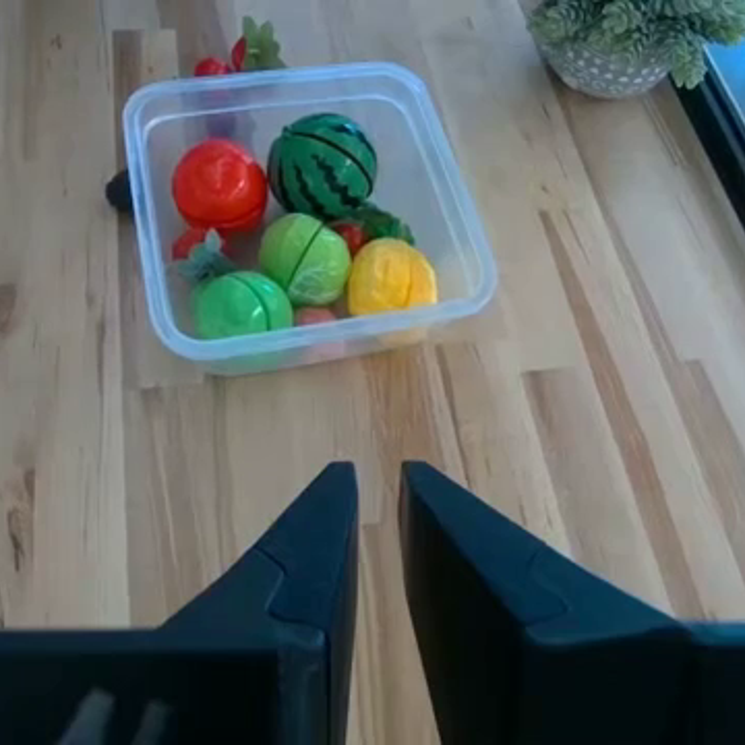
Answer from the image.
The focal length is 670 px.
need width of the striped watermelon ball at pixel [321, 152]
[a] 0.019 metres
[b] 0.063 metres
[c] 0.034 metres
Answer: [b]
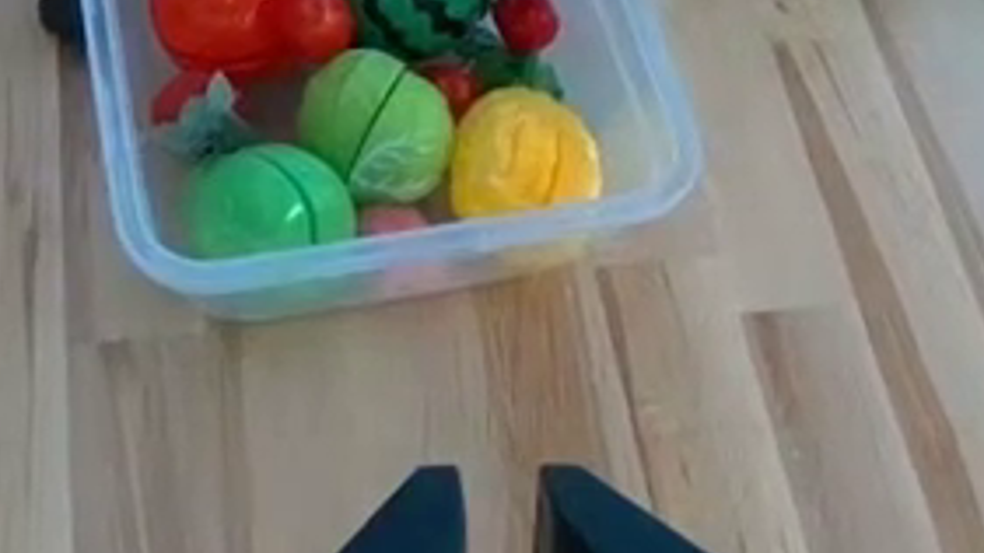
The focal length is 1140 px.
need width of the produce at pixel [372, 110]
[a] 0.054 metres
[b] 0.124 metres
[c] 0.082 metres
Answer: [a]
